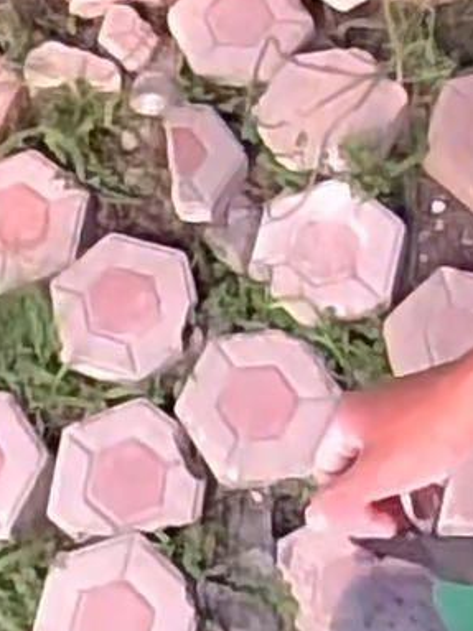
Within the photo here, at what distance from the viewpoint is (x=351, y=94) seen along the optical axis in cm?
164.5

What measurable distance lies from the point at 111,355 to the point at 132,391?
0.059m

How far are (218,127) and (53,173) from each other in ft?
0.844

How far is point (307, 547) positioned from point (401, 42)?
723 mm

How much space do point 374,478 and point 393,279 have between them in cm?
94.5

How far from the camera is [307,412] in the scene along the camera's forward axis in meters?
1.508

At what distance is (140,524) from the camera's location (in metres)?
1.474

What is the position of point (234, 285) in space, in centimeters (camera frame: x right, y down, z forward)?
(-0.3, -4.2, 158.4)

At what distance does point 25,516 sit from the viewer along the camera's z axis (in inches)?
59.21

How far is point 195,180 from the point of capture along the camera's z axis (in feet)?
5.381

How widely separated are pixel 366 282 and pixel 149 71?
472mm

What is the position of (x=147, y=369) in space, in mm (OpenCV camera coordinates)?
(-122, 73, 1556)

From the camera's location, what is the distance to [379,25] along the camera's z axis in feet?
5.624

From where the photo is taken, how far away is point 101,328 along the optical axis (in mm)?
1568

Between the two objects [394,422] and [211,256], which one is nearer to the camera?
[394,422]

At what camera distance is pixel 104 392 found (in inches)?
60.80

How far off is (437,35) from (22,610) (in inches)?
39.71

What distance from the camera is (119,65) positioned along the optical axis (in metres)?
1.703

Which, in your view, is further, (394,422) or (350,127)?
(350,127)

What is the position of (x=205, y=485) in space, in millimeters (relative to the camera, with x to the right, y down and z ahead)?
(-42, 217, 1496)
